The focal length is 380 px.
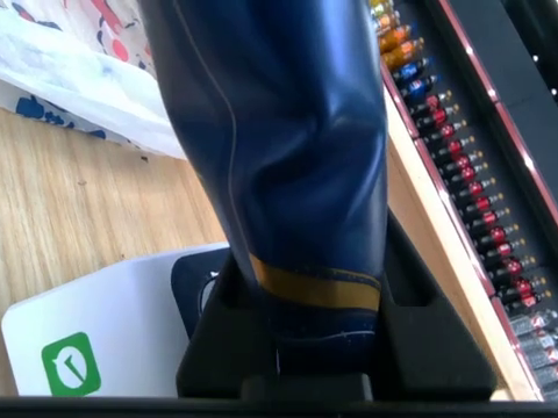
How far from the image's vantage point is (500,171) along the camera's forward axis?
2446mm

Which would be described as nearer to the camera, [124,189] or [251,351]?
[251,351]

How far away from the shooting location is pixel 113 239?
0.633ft

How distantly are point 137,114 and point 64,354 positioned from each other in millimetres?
107

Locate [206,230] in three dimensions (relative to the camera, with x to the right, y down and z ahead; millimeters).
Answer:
(-53, 16, 277)

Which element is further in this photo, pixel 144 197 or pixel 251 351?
pixel 144 197

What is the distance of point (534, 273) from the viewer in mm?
2288

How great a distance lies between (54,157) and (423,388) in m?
0.187

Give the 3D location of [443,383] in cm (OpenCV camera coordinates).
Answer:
(2.8, 2.9, 6.3)

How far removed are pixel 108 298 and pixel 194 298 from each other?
0.028 metres

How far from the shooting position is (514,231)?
93.05 inches

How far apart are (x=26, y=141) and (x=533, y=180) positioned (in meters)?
2.733

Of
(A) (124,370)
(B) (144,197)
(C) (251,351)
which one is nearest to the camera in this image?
(C) (251,351)

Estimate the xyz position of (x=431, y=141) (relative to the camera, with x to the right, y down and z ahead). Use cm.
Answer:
(104.9, -46.5, 256.5)

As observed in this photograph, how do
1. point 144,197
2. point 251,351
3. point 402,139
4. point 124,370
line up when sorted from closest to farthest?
point 251,351
point 124,370
point 144,197
point 402,139

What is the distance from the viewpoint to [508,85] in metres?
2.521

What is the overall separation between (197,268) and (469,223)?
2.671m

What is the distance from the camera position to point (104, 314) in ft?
0.374

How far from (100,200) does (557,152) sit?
2.914 meters

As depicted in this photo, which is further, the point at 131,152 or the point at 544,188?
the point at 544,188

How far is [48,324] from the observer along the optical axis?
118 millimetres

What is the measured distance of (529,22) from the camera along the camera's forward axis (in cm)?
259.0

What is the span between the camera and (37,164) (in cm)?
17.2
